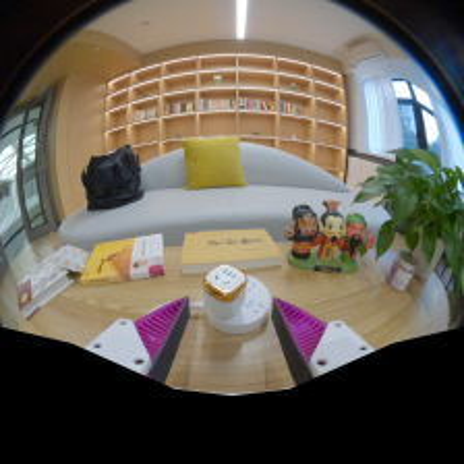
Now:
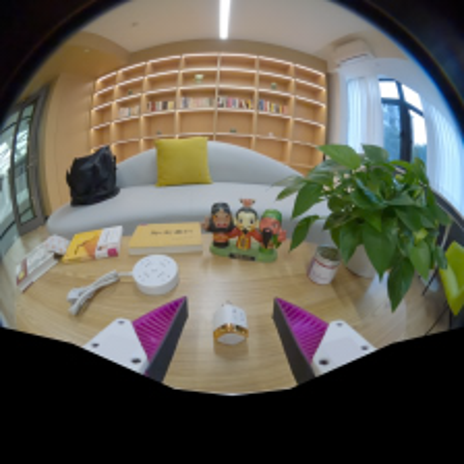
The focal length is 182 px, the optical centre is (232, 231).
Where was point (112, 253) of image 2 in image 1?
[157, 272]
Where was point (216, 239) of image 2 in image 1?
[298, 249]
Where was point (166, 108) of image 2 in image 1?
[185, 110]
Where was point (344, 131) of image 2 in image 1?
[365, 132]
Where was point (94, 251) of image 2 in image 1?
[128, 269]
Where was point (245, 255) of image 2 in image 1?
[331, 267]
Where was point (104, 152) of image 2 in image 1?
[125, 151]
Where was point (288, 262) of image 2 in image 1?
[370, 270]
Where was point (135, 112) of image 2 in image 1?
[152, 115]
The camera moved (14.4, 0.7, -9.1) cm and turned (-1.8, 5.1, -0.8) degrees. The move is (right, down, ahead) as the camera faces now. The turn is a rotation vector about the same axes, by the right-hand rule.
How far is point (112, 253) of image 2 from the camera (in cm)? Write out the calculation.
Same point in image 1: (157, 272)
Lens distortion: too large to triangulate
Depth by eye ≈ 40.6 cm
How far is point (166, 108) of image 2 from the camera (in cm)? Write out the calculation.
Same point in image 1: (185, 110)
Lens distortion: too large to triangulate
Depth by eye ≈ 210.6 cm
